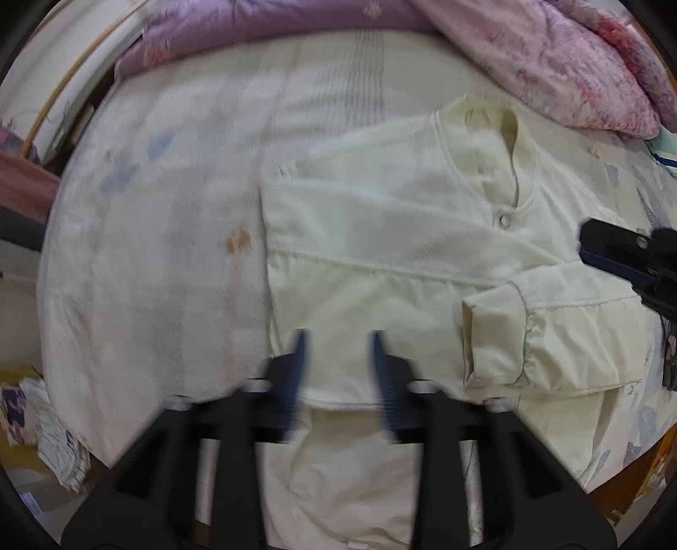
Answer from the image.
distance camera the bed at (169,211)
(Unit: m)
~0.28 m
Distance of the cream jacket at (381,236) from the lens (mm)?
~251 mm
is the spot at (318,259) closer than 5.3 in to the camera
Nope
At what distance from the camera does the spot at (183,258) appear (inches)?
~11 in
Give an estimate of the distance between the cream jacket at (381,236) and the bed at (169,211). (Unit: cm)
~27 cm
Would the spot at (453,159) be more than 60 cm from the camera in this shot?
Nope
